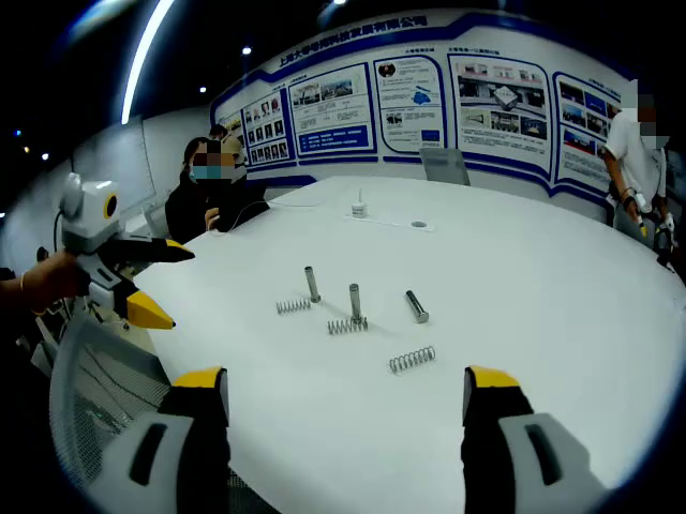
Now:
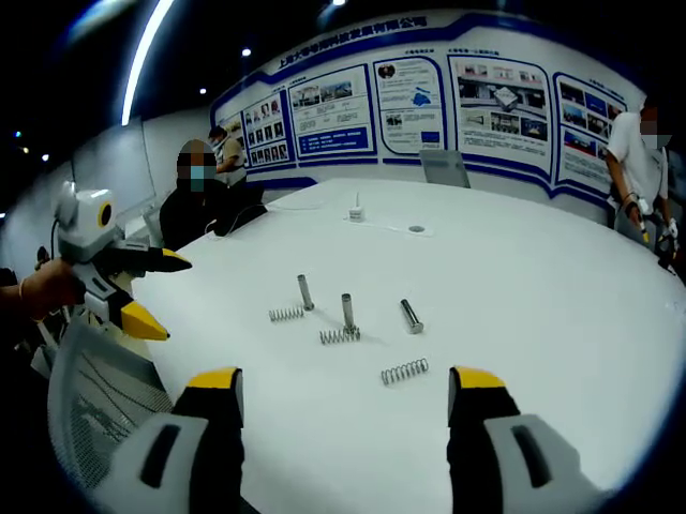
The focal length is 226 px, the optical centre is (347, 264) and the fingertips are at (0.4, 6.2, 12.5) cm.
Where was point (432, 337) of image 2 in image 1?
[437, 327]
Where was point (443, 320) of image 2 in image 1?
[447, 312]
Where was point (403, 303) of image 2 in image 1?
[409, 293]
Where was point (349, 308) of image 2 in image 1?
[357, 299]
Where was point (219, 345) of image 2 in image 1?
[222, 337]
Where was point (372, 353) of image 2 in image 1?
[378, 343]
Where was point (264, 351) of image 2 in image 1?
[268, 343]
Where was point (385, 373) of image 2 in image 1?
[393, 361]
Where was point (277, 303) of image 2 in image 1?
[283, 295]
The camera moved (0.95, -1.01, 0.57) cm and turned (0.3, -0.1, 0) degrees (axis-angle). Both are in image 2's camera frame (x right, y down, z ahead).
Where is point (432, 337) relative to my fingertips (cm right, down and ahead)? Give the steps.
Same point in image 1: (437, 327)
Lens distortion: small
With the camera's turn undone = (437, 327) rotated by (-0.3, 0.1, 0) degrees = (438, 328)
Shift in y = 328 - 337 = -9 px, too small to triangulate
Depth by eye ≈ 26.3 cm
Right of the camera ≈ 10.9 cm
Down from the camera ≈ 9.3 cm
From the fingertips = (right, down, depth) - fingertips = (10.9, 9.3, 26.3) - (0.4, 6.2, 12.5) = (10.5, 3.1, 13.8) cm
Would the fingertips close on that exact spot? no
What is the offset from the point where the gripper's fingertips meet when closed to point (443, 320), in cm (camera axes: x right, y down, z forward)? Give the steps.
Same point in image 1: (447, 312)
Lens distortion: small
With the camera's turn undone = (447, 312) rotated by (-0.3, 0.1, 0) degrees = (448, 313)
Shift in y = 313 - 320 = -7 px, too small to triangulate
Depth by eye ≈ 28.5 cm
Right of the camera ≈ 13.3 cm
Down from the camera ≈ 7.7 cm
From the fingertips = (right, down, depth) - fingertips = (13.3, 7.7, 28.5) - (0.4, 6.2, 12.5) = (12.9, 1.5, 16.0) cm
Would the fingertips close on that exact spot? no
